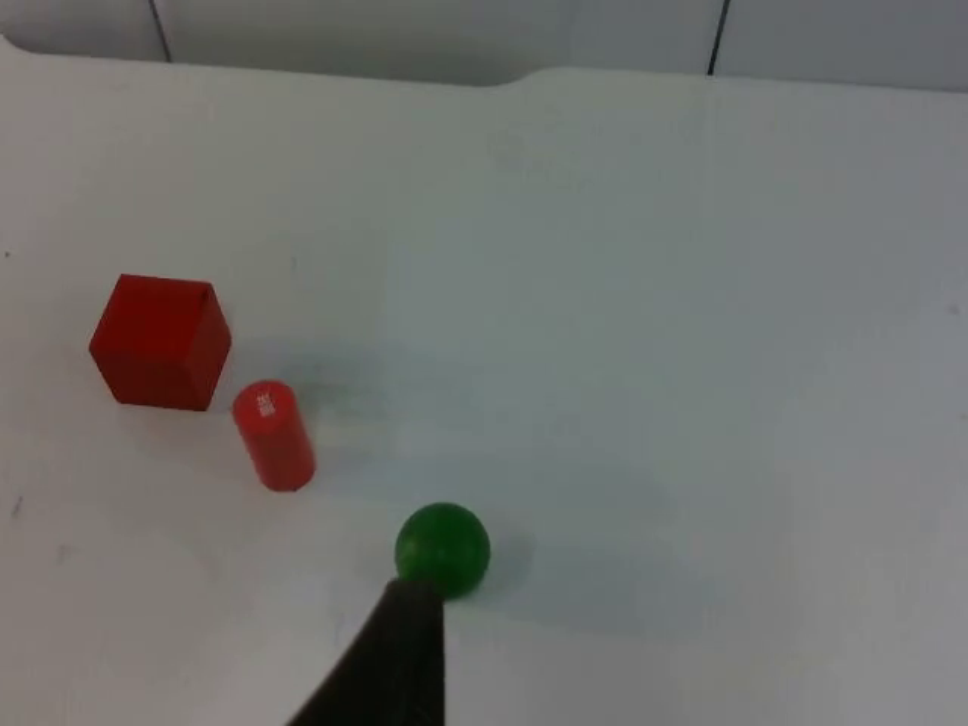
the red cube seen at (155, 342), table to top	0.052 m
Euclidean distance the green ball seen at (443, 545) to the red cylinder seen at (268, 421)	0.097 m
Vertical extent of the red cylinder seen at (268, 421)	0.061 m
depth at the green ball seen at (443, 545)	0.410 m
